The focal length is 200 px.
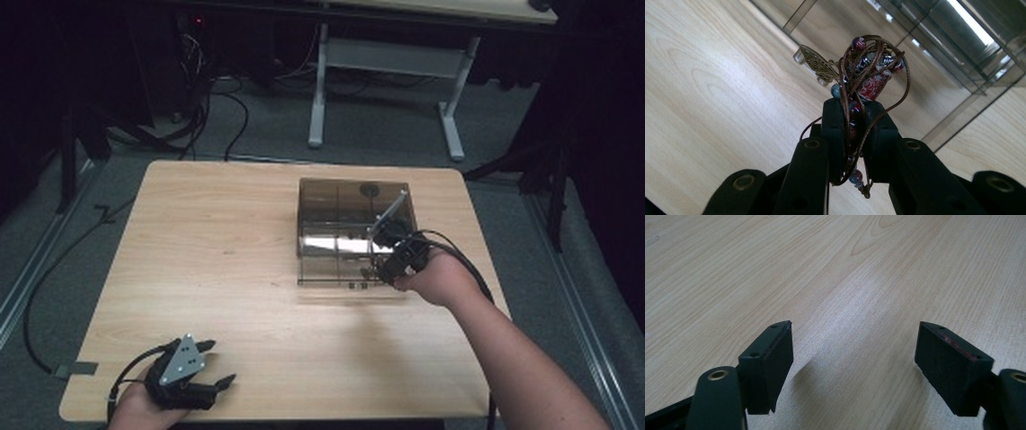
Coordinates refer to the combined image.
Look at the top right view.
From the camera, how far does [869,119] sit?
87 mm

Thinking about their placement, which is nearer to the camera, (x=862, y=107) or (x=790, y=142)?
(x=862, y=107)

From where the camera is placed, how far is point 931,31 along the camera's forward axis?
18.7 centimetres

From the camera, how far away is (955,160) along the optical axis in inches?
7.83

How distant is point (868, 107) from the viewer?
0.095 metres

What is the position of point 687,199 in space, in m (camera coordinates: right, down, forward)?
(-0.158, 0.099, 0.207)

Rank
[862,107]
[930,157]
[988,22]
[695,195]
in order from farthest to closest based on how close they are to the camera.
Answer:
[695,195]
[988,22]
[862,107]
[930,157]

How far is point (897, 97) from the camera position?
0.193 metres

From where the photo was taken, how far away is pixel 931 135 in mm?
197

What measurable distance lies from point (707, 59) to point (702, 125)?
0.067 metres

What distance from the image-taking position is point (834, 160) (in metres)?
0.080

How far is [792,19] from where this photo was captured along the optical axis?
0.188 m

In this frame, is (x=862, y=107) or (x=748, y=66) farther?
(x=748, y=66)

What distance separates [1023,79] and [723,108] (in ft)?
0.981

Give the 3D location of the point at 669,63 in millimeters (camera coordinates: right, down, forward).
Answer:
(-166, -43, 194)

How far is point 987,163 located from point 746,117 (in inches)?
9.85

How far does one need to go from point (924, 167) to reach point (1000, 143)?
19.6cm

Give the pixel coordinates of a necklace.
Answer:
(869, 75)
